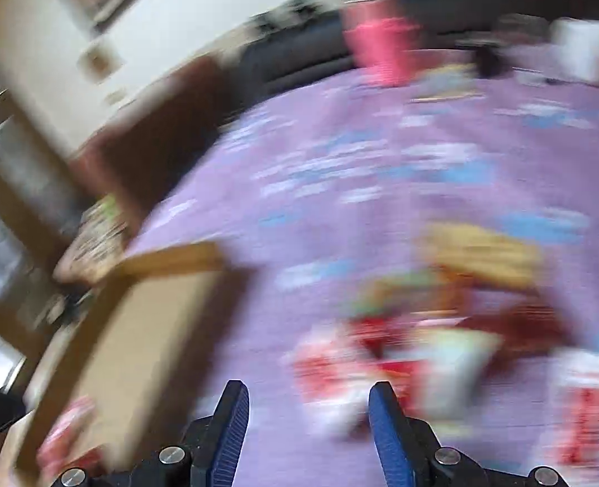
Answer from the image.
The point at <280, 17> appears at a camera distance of 1.477 m.
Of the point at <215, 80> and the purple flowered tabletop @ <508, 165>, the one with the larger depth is the point at <215, 80>.
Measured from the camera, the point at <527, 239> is 0.193 m away.
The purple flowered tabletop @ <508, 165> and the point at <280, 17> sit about 1.676 m from each other.
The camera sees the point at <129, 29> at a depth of 1.740 m.
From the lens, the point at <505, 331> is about 0.139 m away.
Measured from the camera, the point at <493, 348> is 0.135 m away.
